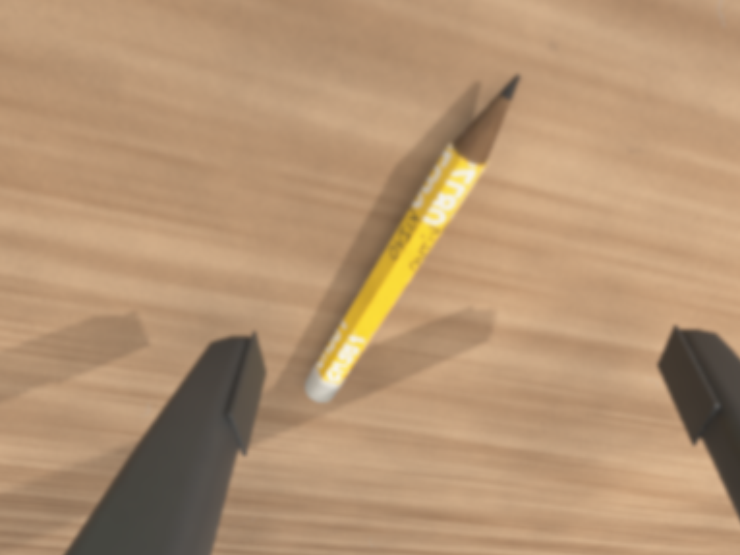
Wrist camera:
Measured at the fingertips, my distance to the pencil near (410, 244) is 2.1 centimeters.
